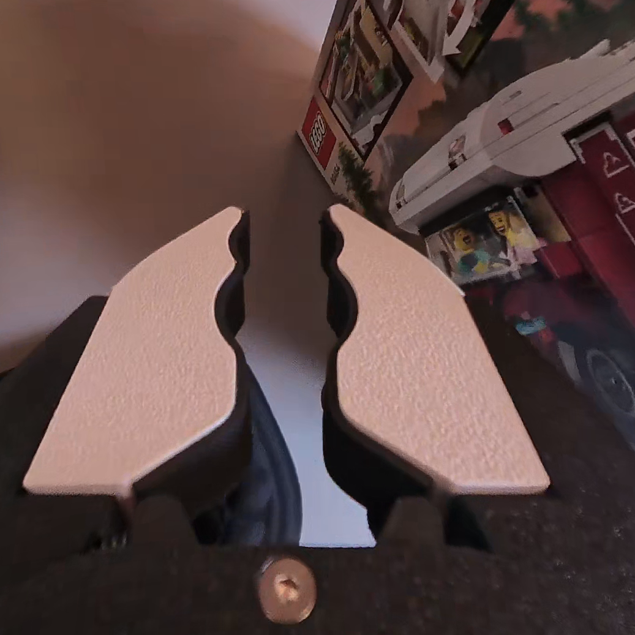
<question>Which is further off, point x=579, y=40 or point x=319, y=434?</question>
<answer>point x=319, y=434</answer>
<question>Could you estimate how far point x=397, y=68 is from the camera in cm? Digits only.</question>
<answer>18.0</answer>
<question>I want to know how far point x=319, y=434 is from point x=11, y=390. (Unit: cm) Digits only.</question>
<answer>17.6</answer>
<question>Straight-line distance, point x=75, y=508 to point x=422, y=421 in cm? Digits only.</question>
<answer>4.7</answer>
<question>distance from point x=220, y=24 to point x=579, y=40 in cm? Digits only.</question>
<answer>25.3</answer>
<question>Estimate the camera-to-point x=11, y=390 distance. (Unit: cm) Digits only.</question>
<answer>7.5</answer>
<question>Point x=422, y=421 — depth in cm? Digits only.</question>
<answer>7.5</answer>
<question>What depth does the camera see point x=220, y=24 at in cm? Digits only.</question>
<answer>29.7</answer>
